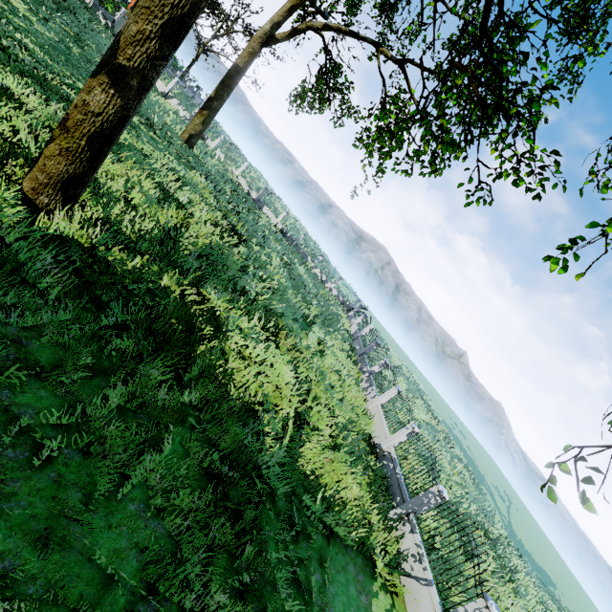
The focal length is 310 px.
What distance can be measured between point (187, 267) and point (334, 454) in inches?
316

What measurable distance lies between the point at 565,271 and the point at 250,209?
24204 millimetres

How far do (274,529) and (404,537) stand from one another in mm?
5908

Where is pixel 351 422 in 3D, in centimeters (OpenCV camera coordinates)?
(207, 531, 1398)

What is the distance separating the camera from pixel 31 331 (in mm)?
5078

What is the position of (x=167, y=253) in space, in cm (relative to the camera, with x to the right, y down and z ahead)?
(-456, -172, 1009)

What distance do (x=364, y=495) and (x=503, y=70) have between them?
504 inches

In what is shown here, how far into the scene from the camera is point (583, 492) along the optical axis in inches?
162

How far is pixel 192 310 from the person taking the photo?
9234mm

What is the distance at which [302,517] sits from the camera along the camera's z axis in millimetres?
7363

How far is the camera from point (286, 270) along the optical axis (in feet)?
71.2

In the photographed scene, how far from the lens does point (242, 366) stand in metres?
9.24

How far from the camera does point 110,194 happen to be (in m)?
9.02

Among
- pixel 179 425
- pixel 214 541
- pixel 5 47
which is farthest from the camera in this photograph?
pixel 5 47

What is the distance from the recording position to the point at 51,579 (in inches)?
136

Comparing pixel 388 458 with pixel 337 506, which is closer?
pixel 337 506

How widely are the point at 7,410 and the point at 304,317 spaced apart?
15770 millimetres

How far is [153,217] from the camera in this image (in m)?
10.9

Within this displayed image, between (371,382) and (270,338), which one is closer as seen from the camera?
(270,338)

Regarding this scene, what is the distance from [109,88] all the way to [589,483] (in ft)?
32.4

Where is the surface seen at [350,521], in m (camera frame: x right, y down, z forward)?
(1.17, 5.69, 8.07)

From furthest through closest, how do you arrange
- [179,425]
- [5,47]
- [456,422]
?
[456,422] → [5,47] → [179,425]

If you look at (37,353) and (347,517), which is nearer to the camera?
(37,353)
